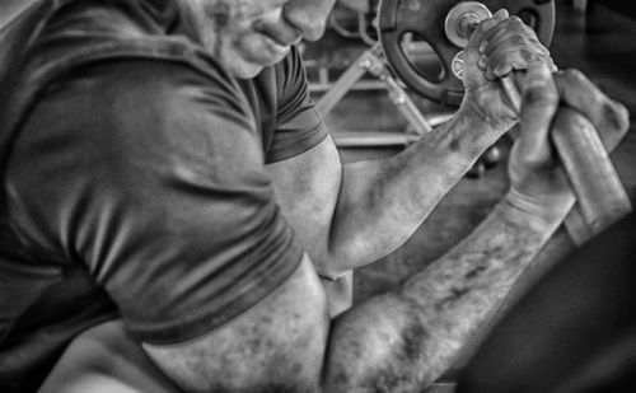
the t-shirt sleeve at (153, 196) broader than 3 inches
1: No
2: Yes
Answer: 2
